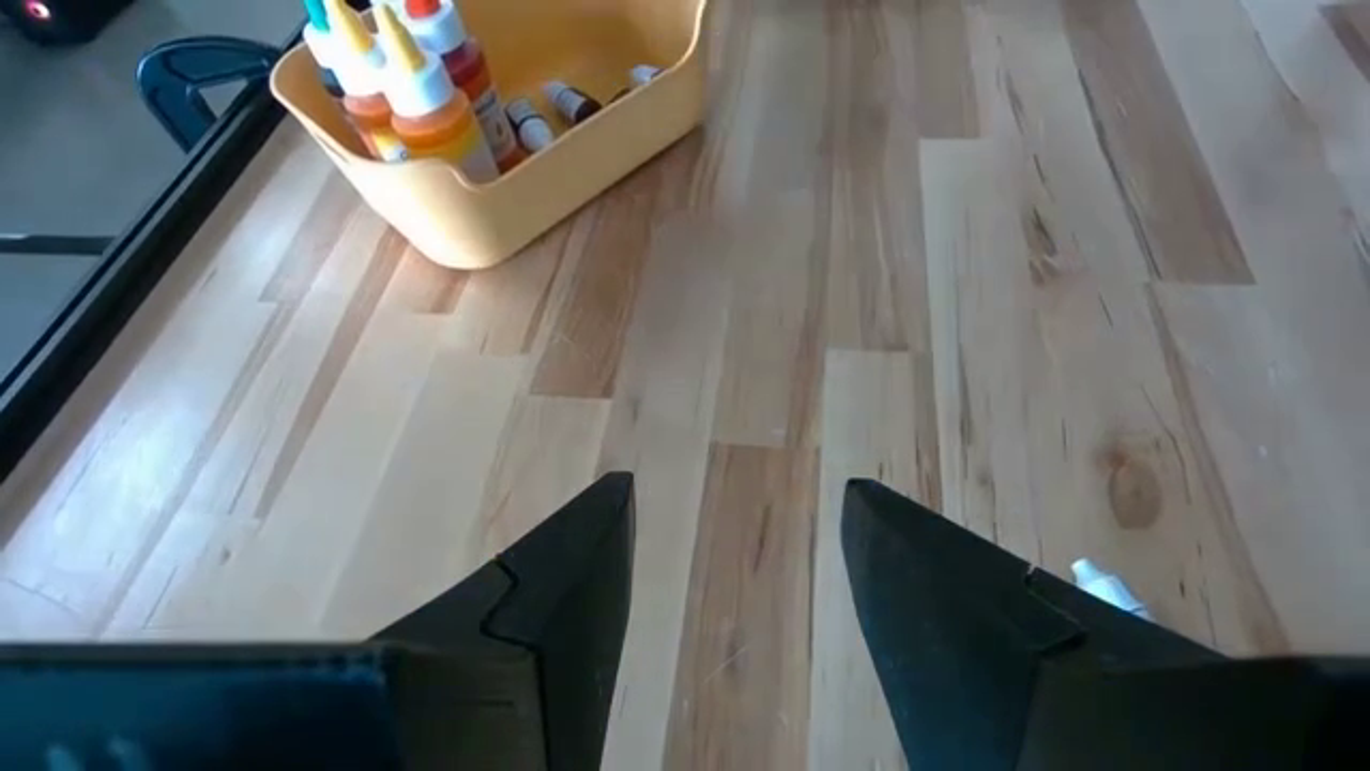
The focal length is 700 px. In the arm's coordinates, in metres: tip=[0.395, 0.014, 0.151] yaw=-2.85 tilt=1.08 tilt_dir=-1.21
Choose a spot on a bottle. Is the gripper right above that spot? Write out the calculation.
Bottle: pixel (435, 125)
Where the gripper would land: (780, 746)
Error right in the image ≈ -0.124 m
Error up in the image ≈ 0.219 m
Image right, in the arm's axes = (cos(yaw), sin(yaw)) = (cos(-2.85), sin(-2.85)) = (-0.958, -0.287)
Image up, in the arm's axes = (-sin(yaw), cos(yaw)) = (0.287, -0.958)
Move = error right * image right + error up * image up = -0.124 * (-0.958, -0.287) + 0.219 * (0.287, -0.958) = (0.182, -0.174) m
New position = tip + move = (0.395, 0.014) + (0.182, -0.174) = (0.577, -0.160) m
Distance to move = sqrt(0.182^2 + (-0.174)^2) = 0.252 m
Lined up (within 0.02 m)? 0.252 >= 0.02, so no
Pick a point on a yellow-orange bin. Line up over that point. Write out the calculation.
Yellow-orange bin: pixel (572, 41)
Where the gripper would land: (780, 746)
Error right in the image ≈ -0.094 m
Error up in the image ≈ 0.389 m
Image right, in the arm's axes = (cos(yaw), sin(yaw)) = (cos(-2.85), sin(-2.85)) = (-0.958, -0.287)
Image up, in the arm's axes = (-sin(yaw), cos(yaw)) = (0.287, -0.958)
Move = error right * image right + error up * image up = -0.094 * (-0.958, -0.287) + 0.389 * (0.287, -0.958) = (0.202, -0.346) m
New position = tip + move = (0.395, 0.014) + (0.202, -0.346) = (0.597, -0.332) m
Distance to move = sqrt(0.202^2 + (-0.346)^2) = 0.401 m
Lined up before the move (within 0.02 m)? 0.401 >= 0.02, so no
